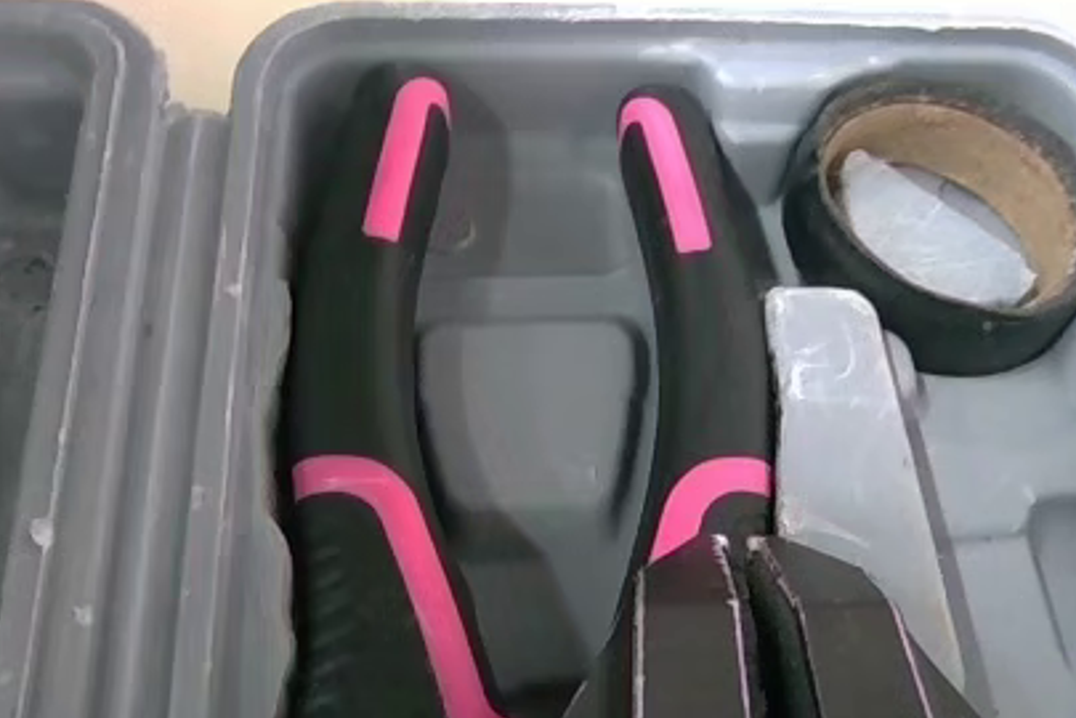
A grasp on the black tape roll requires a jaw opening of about 4 cm.
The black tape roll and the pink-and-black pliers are 9 cm apart.
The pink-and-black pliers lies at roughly 10 cm from the camera.
